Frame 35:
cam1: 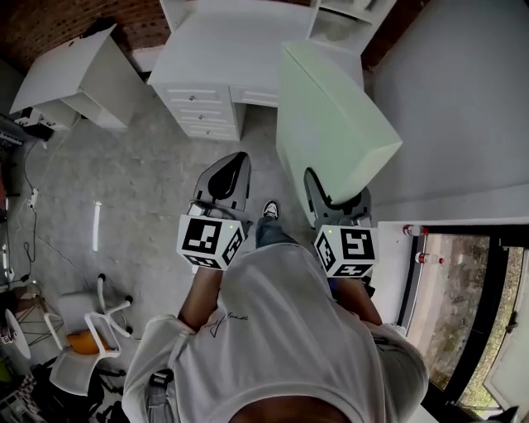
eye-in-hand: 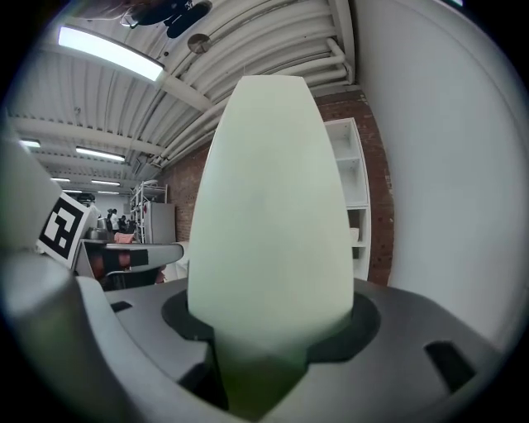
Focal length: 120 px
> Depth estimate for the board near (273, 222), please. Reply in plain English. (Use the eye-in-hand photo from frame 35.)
5.0cm from the camera.
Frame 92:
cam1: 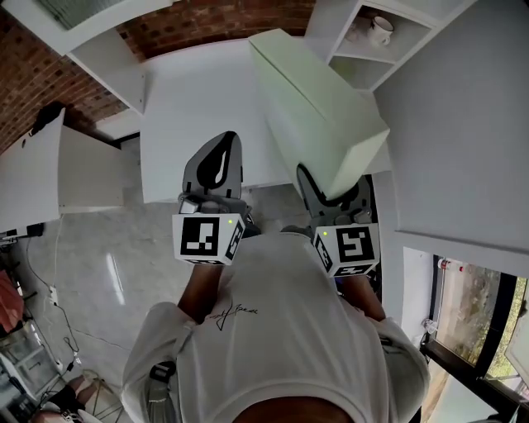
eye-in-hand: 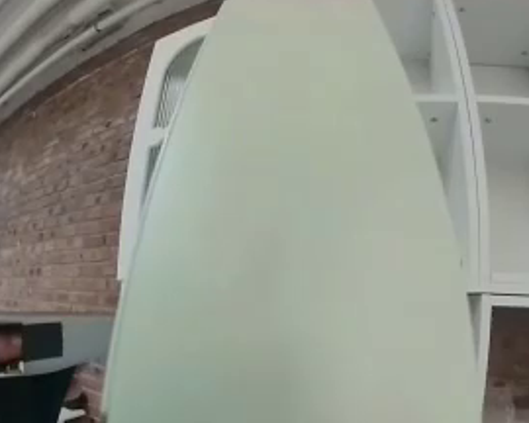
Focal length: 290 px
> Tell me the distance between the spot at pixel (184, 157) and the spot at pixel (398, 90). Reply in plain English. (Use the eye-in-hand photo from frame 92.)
6.8cm or so.
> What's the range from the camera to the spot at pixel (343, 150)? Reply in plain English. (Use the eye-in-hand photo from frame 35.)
Close to 92.9cm.
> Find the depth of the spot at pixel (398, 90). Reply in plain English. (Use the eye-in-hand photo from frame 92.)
Roughly 9.1cm.
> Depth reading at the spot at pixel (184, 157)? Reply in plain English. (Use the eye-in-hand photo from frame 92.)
Its depth is about 7.8cm.
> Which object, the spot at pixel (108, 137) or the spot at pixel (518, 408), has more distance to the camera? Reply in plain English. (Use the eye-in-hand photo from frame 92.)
The spot at pixel (108, 137) sits farther back.
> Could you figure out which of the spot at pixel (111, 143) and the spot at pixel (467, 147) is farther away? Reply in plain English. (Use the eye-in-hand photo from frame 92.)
The spot at pixel (111, 143) lies farther out.
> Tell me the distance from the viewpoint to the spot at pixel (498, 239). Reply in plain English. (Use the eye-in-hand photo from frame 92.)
The camera is 56.9cm from the spot at pixel (498, 239).
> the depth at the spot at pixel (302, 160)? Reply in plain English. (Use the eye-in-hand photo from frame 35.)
About 6.2cm from the camera.
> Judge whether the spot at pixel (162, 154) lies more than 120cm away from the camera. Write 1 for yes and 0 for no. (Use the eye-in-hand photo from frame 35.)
1
